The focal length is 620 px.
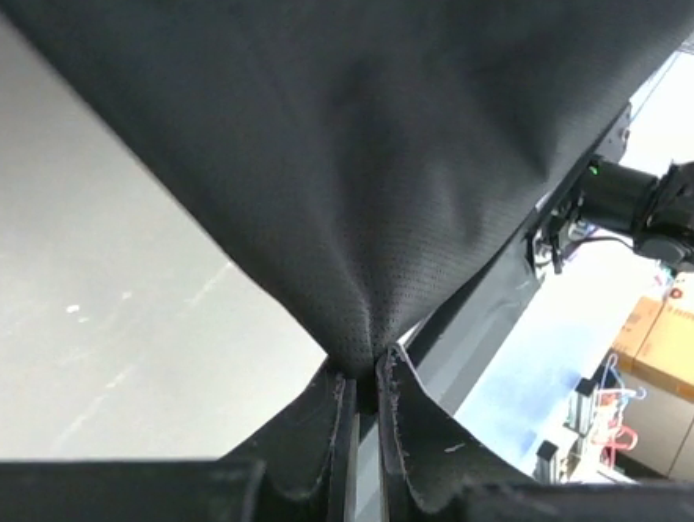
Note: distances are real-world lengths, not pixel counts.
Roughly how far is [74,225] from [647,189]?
49.7cm

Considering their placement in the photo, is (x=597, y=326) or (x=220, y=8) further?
(x=597, y=326)

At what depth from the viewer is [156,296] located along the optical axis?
0.246m

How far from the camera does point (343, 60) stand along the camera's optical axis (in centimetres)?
18.1

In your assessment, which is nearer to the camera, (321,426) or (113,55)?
(321,426)

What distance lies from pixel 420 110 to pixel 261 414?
8.36 inches

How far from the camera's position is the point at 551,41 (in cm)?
19.6

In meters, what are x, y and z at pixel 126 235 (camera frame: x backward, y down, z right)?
(-0.224, -0.009, -0.080)

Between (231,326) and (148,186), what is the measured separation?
0.286ft

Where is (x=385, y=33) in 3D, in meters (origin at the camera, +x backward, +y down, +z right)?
(-0.190, -0.070, 0.012)

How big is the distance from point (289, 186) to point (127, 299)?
11.6 cm

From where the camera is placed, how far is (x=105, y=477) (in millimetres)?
34

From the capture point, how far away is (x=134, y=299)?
0.779ft

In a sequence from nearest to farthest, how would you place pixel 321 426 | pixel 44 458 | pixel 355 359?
pixel 321 426 < pixel 355 359 < pixel 44 458

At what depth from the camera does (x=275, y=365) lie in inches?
12.82

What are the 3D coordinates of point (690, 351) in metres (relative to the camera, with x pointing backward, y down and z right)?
(-3.716, 0.561, 2.132)

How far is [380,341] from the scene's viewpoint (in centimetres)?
13.0

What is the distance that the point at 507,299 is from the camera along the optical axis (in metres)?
0.553

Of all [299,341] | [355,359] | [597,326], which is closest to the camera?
[355,359]

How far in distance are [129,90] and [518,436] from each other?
28.31 inches

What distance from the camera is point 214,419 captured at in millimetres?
303

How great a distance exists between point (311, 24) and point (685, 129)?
2.550 ft

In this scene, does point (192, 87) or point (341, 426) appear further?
point (192, 87)
